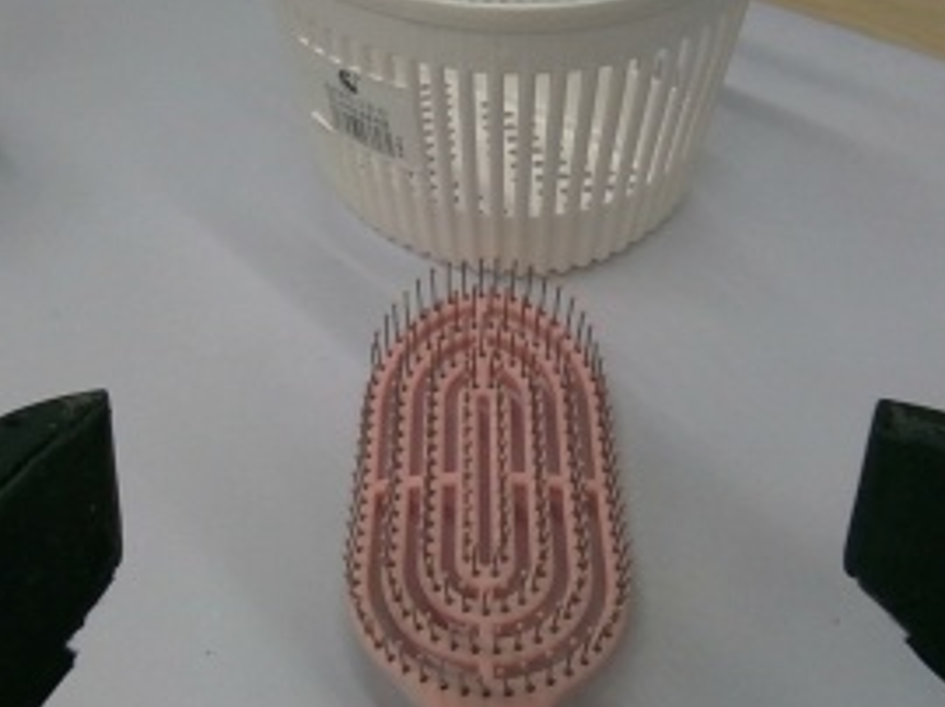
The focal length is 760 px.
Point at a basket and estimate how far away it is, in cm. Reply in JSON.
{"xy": [512, 61], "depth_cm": 19.0}
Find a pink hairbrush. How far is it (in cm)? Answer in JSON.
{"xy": [484, 554], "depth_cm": 19.2}
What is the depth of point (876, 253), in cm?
25.4
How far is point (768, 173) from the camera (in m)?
0.283
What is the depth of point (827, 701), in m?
0.175
